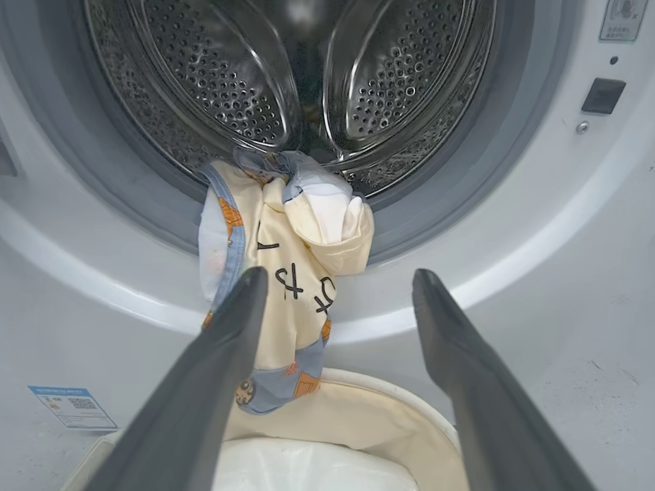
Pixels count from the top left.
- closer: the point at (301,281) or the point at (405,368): the point at (301,281)
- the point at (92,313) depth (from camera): 12.7 inches
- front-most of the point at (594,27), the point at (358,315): the point at (594,27)
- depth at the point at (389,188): 13.4 inches
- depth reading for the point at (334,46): 19.7 inches
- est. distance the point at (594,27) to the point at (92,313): 16.4 inches
